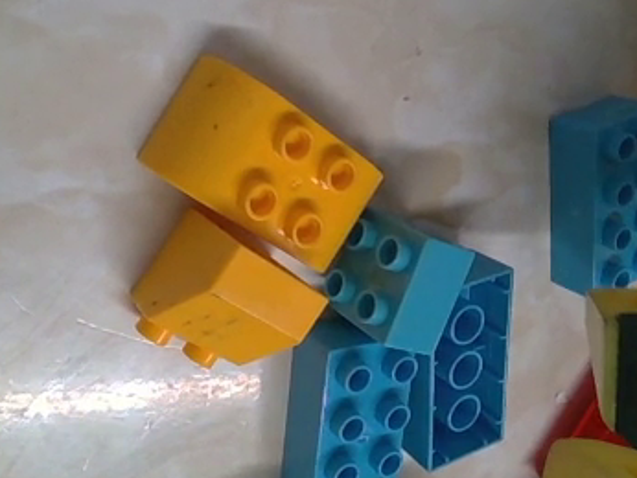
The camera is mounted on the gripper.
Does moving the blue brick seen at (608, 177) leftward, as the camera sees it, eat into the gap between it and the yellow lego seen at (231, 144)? yes
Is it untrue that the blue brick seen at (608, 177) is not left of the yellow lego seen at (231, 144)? no
